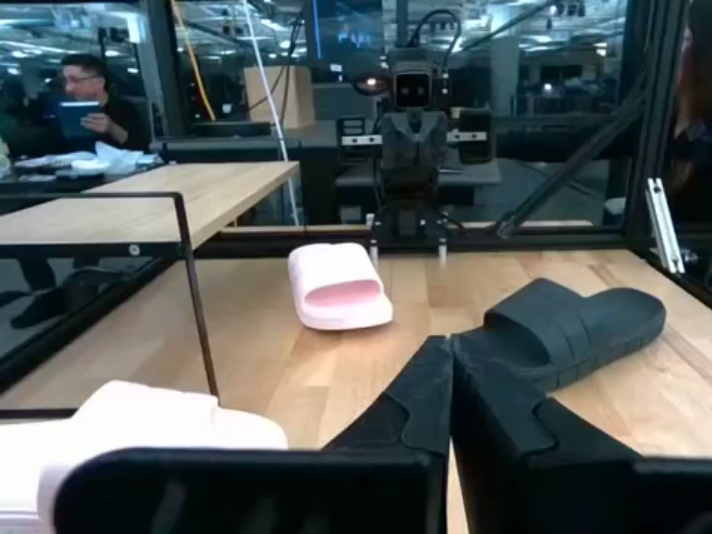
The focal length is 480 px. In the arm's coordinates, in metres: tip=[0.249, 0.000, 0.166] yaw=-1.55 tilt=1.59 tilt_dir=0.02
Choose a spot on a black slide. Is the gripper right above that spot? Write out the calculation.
Black slide: pixel (556, 333)
Going straight down, the gripper lands: below the image
Error right in the image ≈ 0.115 m
Error up in the image ≈ 0.270 m
Image right, in the arm's axes = (cos(yaw), sin(yaw)) = (cos(-1.55), sin(-1.55)) = (0.021, -1.000)
Image up, in the arm's axes = (-sin(yaw), cos(yaw)) = (1.000, 0.021)
Move = error right * image right + error up * image up = 0.115 * (0.021, -1.000) + 0.270 * (1.000, 0.021) = (0.272, -0.109) m
Target = tip + move = (0.249, 0.000) + (0.272, -0.109) = (0.521, -0.109) m
Distance to move = sqrt(0.272^2 + (-0.109)^2) = 0.293 m
Lined up (within 0.02 m)? 0.293 >= 0.02, so no
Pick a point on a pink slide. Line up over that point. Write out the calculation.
Pink slide: pixel (343, 303)
Going straight down, the gripper lands: below the image
Error right in the image ≈ -0.083 m
Error up in the image ≈ 0.391 m
Image right, in the arm's axes = (cos(yaw), sin(yaw)) = (cos(-1.55), sin(-1.55)) = (0.021, -1.000)
Image up, in the arm's axes = (-sin(yaw), cos(yaw)) = (1.000, 0.021)
Move = error right * image right + error up * image up = -0.083 * (0.021, -1.000) + 0.391 * (1.000, 0.021) = (0.389, 0.091) m
Target = tip + move = (0.249, 0.000) + (0.389, 0.091) = (0.638, 0.091) m
Distance to move = sqrt(0.389^2 + 0.091^2) = 0.400 m
Lined up to begin with (within 0.02 m)? 0.400 >= 0.02, so no
